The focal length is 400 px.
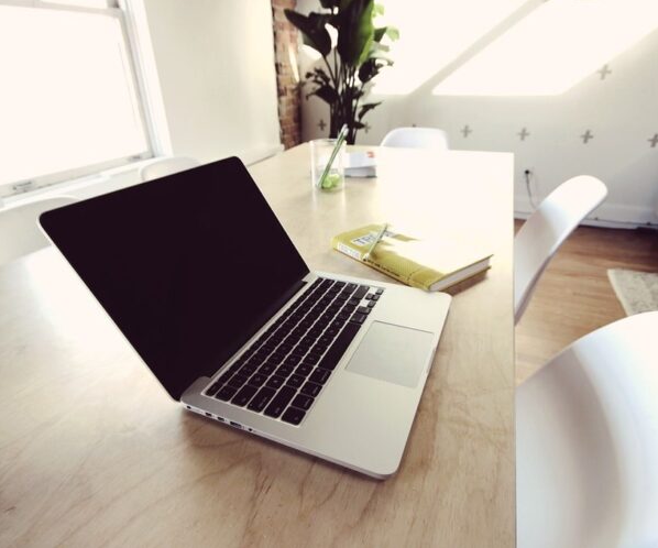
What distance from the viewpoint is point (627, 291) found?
2.09 meters

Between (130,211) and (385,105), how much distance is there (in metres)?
3.01

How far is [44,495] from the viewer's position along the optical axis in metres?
0.37

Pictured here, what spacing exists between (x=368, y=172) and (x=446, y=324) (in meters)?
0.91

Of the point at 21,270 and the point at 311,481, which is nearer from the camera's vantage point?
the point at 311,481

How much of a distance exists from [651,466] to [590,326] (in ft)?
5.53

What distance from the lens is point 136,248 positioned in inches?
18.3

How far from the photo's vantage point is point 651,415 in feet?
1.39

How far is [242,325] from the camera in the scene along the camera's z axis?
0.54 metres

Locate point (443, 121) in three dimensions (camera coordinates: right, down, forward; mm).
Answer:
(878, -1163, 3031)

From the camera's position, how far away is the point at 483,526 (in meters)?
0.33

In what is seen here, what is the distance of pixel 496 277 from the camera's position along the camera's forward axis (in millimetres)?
729

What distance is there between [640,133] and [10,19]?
3447 millimetres

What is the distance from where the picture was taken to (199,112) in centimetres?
233

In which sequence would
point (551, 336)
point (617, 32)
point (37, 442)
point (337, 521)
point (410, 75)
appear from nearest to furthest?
point (337, 521)
point (37, 442)
point (551, 336)
point (617, 32)
point (410, 75)

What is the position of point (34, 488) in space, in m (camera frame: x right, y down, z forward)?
(-0.28, 0.20, 0.38)

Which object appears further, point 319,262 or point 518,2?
point 518,2

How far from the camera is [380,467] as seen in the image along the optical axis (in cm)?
36

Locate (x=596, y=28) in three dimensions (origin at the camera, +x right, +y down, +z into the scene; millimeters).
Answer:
(1649, -1513, 2445)

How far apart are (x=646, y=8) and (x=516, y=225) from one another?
143 cm

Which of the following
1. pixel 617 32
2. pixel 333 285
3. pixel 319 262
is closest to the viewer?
pixel 333 285

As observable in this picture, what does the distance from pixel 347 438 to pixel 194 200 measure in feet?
1.24

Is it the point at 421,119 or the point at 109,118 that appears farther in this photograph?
the point at 421,119
